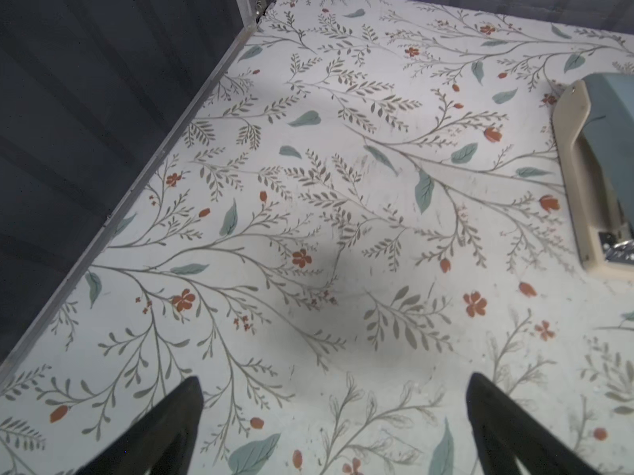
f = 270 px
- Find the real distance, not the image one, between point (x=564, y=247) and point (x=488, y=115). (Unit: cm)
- roughly 13 centimetres
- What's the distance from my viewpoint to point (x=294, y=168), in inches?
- Approximately 9 inches.
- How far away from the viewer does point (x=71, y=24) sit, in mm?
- The camera is 222 millimetres from point (x=71, y=24).
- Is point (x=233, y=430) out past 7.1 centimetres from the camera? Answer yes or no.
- yes
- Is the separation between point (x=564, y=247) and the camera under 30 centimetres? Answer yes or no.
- yes
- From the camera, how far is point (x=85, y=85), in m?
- Close to 0.24 metres.
